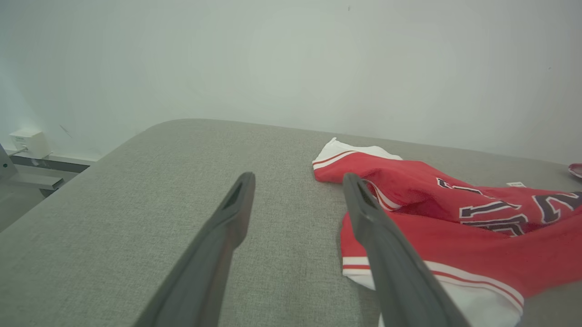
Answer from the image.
**Question:** Now find how far pixel (x=359, y=311) is from pixel (x=308, y=140). (Unit: m)
**Answer:** 0.280 m

**Question:** Now find how far pixel (x=244, y=272) is from pixel (x=320, y=195). (Unit: m)
**Answer:** 0.122 m

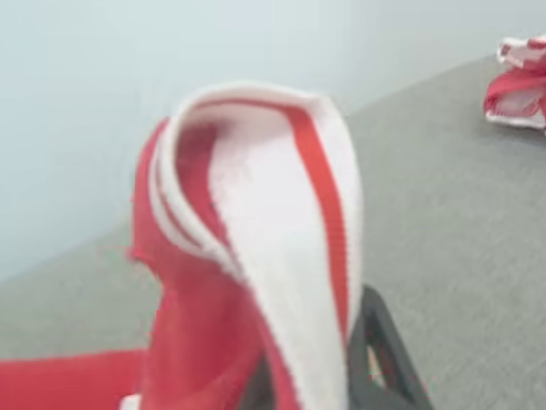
**Question:** Now find how far pixel (x=480, y=402) is from pixel (x=117, y=256). (Unit: m)
**Answer:** 0.189 m

**Question:** Now find how far pixel (x=28, y=20) is from pixel (x=507, y=297). (Unit: m)
**Answer:** 0.350 m

